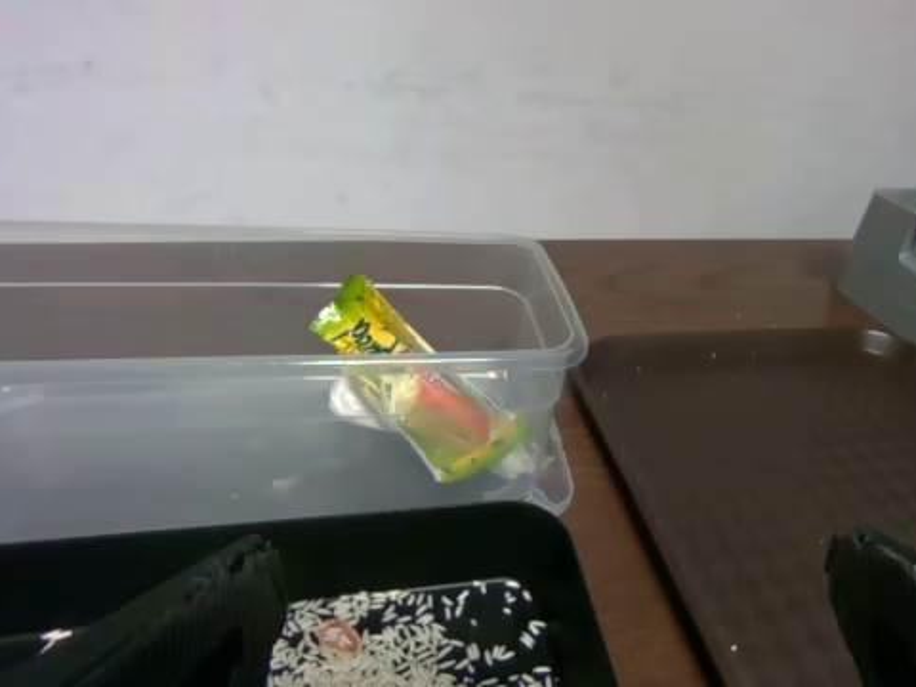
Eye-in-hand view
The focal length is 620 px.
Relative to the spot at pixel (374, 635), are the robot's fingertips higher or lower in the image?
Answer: The robot's fingertips are higher in the image.
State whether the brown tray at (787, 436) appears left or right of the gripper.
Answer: Hmm, right.
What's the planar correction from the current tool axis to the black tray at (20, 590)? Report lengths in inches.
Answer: You'd move 7.8in left and 4.3in down.
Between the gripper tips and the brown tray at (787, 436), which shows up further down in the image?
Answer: In the image, the gripper tips appear further down.
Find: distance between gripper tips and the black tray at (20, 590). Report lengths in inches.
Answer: About 9.6in.
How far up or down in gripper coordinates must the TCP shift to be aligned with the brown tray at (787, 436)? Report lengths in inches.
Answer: Go 6.1in down.
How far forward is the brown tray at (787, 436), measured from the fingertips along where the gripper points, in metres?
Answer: 0.262m or so.
